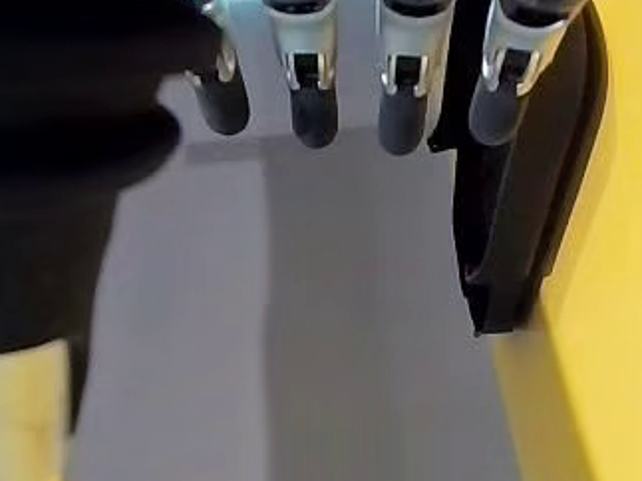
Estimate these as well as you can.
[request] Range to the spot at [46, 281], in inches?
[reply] 3.0 inches.
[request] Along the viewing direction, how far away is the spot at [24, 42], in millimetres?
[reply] 65 millimetres.
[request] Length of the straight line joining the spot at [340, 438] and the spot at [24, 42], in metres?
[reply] 0.829 metres.
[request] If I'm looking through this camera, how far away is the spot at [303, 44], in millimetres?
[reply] 146 millimetres.
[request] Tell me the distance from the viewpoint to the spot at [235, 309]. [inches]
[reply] 40.1 inches.
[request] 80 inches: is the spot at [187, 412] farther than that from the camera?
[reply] No.
